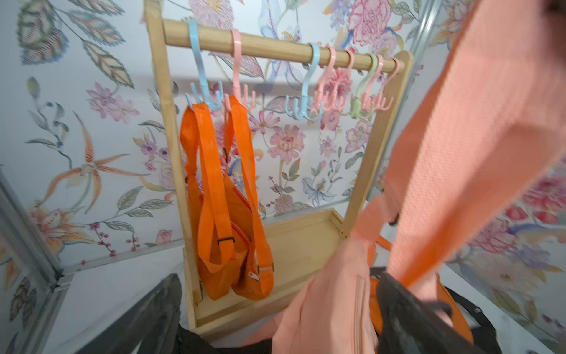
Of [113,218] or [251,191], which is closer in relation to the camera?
[251,191]

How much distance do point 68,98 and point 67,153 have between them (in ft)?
0.403

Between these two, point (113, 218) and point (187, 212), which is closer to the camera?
point (187, 212)

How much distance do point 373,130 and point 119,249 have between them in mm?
842

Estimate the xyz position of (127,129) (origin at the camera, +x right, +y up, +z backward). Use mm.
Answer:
(-376, 99, -489)

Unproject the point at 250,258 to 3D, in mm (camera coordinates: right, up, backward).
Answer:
(-64, -170, -420)

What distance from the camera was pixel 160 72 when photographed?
0.842ft

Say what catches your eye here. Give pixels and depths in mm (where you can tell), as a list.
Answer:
- peach bag [330, 294]
- pink hook [237, 89]: 323 mm
- blue hook [205, 91]: 308 mm

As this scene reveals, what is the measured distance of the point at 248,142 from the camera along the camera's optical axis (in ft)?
1.065

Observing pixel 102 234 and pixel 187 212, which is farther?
pixel 102 234

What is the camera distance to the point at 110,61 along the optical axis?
42.1 centimetres

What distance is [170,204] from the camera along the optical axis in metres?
0.629

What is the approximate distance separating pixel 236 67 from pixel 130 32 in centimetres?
30.1

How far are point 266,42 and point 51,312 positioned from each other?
750 mm

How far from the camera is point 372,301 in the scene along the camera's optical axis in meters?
0.228

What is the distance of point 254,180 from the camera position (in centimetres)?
34.0

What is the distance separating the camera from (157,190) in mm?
590

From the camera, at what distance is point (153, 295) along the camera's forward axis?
0.256 feet
